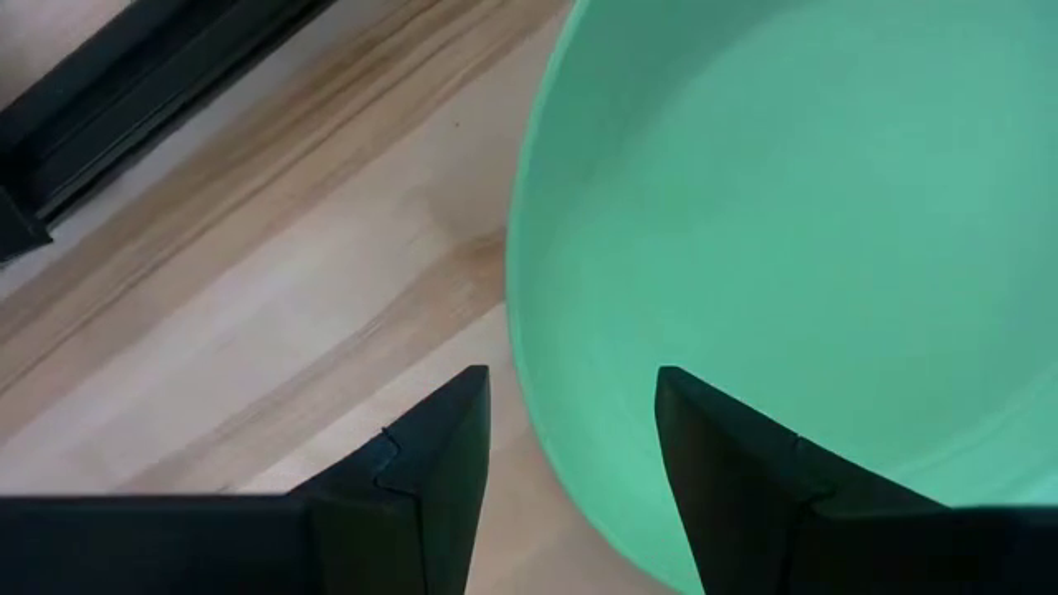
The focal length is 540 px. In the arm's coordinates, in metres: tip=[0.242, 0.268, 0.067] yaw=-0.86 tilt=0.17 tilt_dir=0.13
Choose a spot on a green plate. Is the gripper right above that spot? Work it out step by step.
Green plate: at (784, 217)
Where the gripper would land: (556, 340)
Gap right in the image ≈ 0.073 m
Gap up in the image ≈ 0.032 m
Image right, in the arm's axes = (cos(yaw), sin(yaw)) = (cos(-0.86), sin(-0.86)) = (0.652, -0.758)
Image up, in the arm's axes = (-sin(yaw), cos(yaw)) = (0.758, 0.652)
Move = gap right × image right + gap up × image up = 0.073 × (0.652, -0.758) + 0.032 × (0.758, 0.652) = (0.072, -0.034) m
Goal = tip + move = (0.242, 0.268) + (0.072, -0.034) = (0.314, 0.234) m
Distance to move = √(0.072² + (-0.034)²) = 0.080 m
Lined up (within 0.02 m)? 0.080 ≥ 0.02, so no
